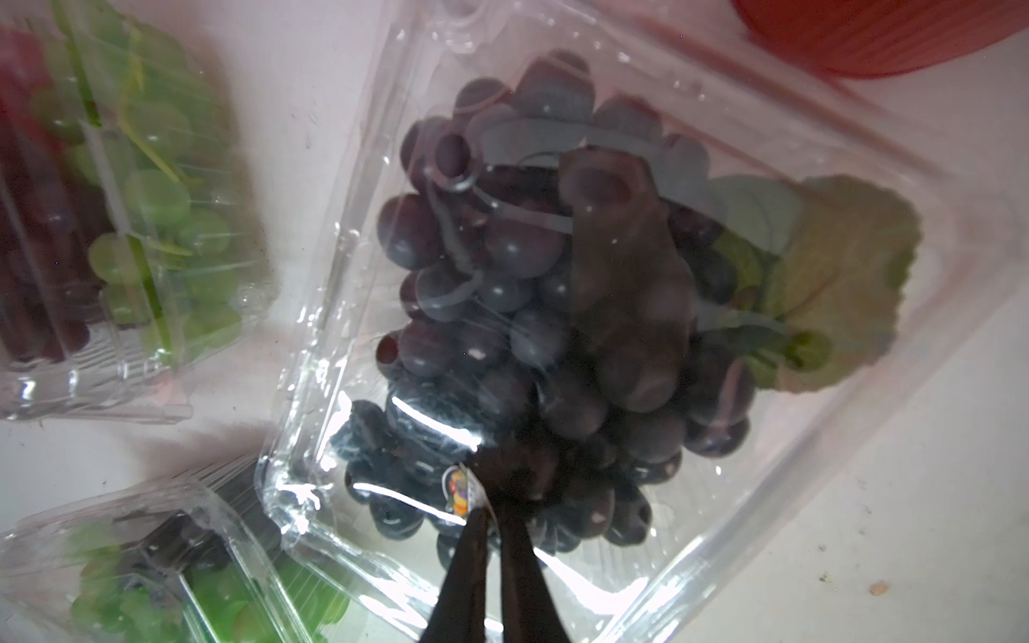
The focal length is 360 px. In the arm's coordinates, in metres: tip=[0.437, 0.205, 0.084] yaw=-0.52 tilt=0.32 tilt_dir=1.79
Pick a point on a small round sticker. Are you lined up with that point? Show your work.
Small round sticker: pixel (460, 489)
Where the gripper would land: (533, 403)
Offset right in the image: about -0.011 m
Offset up in the image: about 0.007 m, ignoring height (the point only appears below the landing spot because of the viewpoint)
Image right, in the arm's axes = (cos(yaw), sin(yaw)) = (cos(-0.52), sin(-0.52)) = (0.868, -0.497)
Image up, in the arm's axes = (-sin(yaw), cos(yaw)) = (0.497, 0.868)
Move = offset right * image right + offset up * image up = -0.011 * (0.868, -0.497) + 0.007 * (0.497, 0.868) = (-0.006, 0.012) m
Target = tip + move = (0.437, 0.205) + (-0.006, 0.012) = (0.431, 0.217) m
Distance to move = sqrt((-0.006)^2 + 0.012^2) = 0.013 m
Lined up (within 0.02 m)? 0.013 < 0.02, so yes
